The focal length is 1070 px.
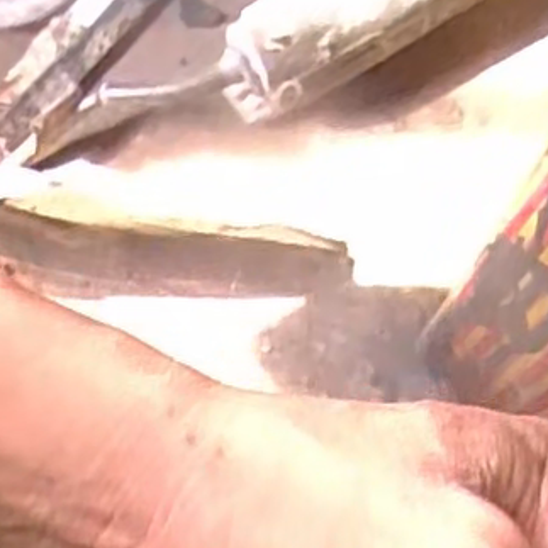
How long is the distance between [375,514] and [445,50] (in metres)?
0.397

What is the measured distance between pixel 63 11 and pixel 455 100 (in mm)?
205

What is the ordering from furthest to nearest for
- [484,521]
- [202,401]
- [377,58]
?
1. [377,58]
2. [202,401]
3. [484,521]

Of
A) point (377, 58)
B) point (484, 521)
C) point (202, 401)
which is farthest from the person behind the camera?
point (377, 58)

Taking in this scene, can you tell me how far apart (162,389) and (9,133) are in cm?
35.8

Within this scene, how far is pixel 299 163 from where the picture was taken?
0.544 m

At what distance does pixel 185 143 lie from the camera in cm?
53.9

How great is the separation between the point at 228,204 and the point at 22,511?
0.343 metres

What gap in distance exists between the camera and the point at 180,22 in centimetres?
55.1

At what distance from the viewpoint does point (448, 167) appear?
1.754ft

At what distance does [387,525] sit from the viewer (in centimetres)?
17.5

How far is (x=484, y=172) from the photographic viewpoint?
53.1cm

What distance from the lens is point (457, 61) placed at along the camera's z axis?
0.547 meters

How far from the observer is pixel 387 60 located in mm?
530

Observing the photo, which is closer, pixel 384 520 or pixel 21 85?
pixel 384 520

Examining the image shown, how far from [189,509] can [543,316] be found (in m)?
0.182

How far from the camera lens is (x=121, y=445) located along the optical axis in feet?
0.646

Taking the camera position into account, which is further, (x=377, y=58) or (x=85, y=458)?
(x=377, y=58)

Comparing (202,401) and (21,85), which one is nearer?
(202,401)

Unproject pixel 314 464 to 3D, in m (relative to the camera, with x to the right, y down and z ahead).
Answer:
(0.007, 0.032, 0.185)

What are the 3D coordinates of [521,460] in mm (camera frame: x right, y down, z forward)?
(45, 34, 195)

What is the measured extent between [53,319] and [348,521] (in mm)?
74

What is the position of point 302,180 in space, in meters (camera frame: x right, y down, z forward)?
(0.015, -0.048, 0.544)
